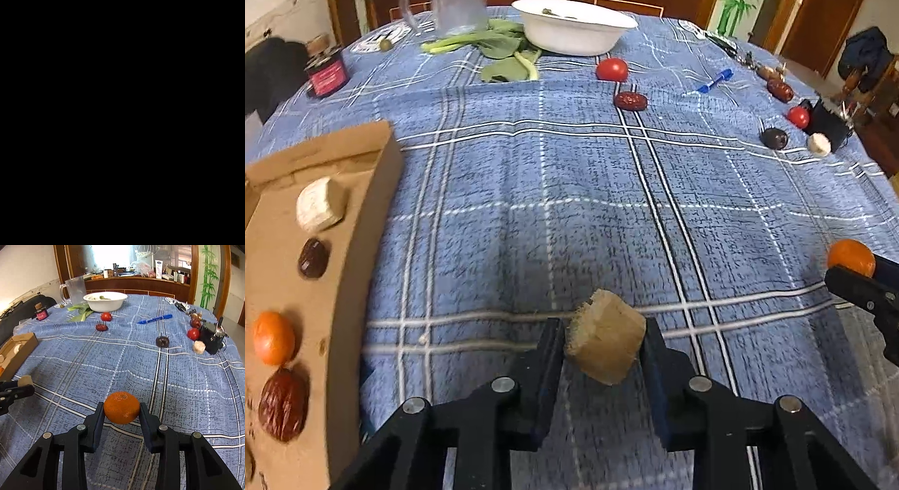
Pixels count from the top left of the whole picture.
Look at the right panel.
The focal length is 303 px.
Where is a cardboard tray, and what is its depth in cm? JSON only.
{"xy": [356, 270], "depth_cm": 11.6}
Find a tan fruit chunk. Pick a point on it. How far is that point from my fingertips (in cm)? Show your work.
Where the fingertips would meet: pixel (601, 325), depth ≈ 13.1 cm
Tan fruit chunk: pixel (605, 342), depth ≈ 10.4 cm
Forward = object depth - fingertip depth = 10.4 - 13.1 = -2.7 cm
Right of the fingertips ≈ 0.2 cm
Down from the fingertips ≈ -0.1 cm
Distance = √(forward² + right² + down²) = √((-2.7)² + 0.2² + (-0.1)²) = 2.7 cm
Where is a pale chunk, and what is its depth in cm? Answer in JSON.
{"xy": [820, 144], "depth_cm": 26.9}
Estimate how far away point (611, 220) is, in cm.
18.1
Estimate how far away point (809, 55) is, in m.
3.039
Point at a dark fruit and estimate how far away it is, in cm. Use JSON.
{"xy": [775, 137], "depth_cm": 25.1}
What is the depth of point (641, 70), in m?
0.305
